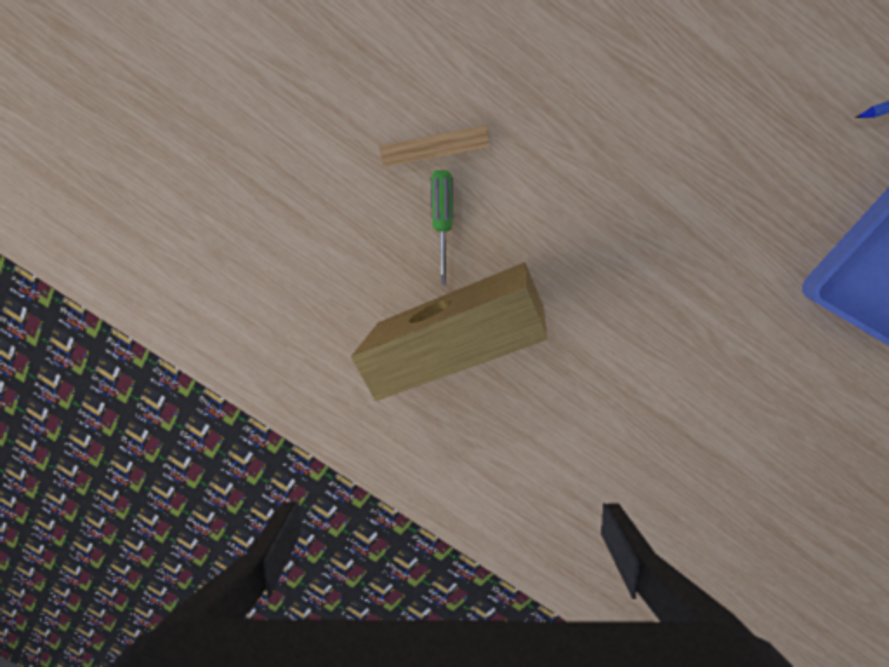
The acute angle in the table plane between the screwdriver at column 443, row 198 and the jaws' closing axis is 89 degrees.
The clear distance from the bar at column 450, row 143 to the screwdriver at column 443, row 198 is 0.9 cm.
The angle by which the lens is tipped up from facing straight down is 23 degrees.
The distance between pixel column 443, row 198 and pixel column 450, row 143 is 4.1 cm.
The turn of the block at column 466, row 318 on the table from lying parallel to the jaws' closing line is 25 degrees.
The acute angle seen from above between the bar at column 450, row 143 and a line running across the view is 10 degrees.
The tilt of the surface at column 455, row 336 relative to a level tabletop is 0 degrees.
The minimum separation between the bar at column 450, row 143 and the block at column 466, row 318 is 9.3 cm.
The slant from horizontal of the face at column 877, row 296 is 0 degrees.
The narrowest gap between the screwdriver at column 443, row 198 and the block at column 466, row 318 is 0.9 cm.
